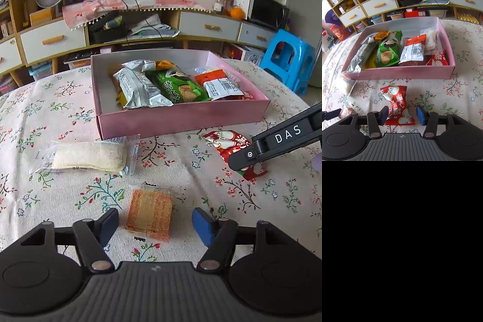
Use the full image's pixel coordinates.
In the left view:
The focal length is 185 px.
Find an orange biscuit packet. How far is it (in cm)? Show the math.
Position in the image: (148, 214)
Edge pixels: (128, 208), (172, 216)
Size in pixels = √((172 − 128)² + (216 − 208)²) = 45 px
Actual size ≈ 3.5 cm
Depth = focal length × actual size / size in pixels = 185 × 3.5 / 45 = 14.4 cm
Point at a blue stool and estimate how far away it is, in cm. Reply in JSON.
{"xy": [288, 57], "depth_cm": 105.7}
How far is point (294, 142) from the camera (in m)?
0.092
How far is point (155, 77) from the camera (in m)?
0.245
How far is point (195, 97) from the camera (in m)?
0.226
